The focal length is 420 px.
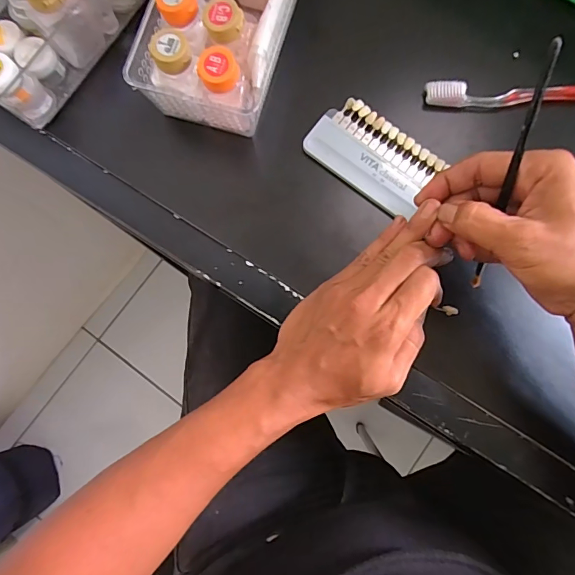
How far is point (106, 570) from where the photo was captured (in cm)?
28.9

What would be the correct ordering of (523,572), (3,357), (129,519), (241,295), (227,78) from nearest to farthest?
(129,519) < (227,78) < (241,295) < (523,572) < (3,357)

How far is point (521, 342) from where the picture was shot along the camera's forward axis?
0.364m

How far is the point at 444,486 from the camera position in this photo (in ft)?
1.710

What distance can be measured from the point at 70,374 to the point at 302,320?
91.2 centimetres

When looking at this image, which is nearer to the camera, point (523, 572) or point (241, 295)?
point (241, 295)

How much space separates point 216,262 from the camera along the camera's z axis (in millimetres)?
368

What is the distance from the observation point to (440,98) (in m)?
0.383

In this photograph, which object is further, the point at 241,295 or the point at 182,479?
the point at 241,295

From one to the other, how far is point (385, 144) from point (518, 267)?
0.178m

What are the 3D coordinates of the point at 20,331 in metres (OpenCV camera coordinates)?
(-0.554, 0.091, 0.865)

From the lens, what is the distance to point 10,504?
84.6 cm

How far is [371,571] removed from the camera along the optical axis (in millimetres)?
306

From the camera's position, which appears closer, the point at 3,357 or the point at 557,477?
the point at 557,477

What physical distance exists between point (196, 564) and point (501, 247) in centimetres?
42.6

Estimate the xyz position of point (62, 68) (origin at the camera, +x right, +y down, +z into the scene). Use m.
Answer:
(-0.209, -0.203, 0.387)

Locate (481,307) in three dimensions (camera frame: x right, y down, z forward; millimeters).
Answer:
(171, 18, 368)

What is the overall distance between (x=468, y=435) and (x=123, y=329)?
3.054 ft

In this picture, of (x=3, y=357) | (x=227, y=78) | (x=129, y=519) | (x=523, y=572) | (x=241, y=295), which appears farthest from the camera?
(x=3, y=357)

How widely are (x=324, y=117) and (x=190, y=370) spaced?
0.326 m

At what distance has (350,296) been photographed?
0.987 feet

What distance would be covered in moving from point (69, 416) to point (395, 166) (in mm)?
1012

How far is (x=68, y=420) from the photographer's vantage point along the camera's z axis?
1.034 meters
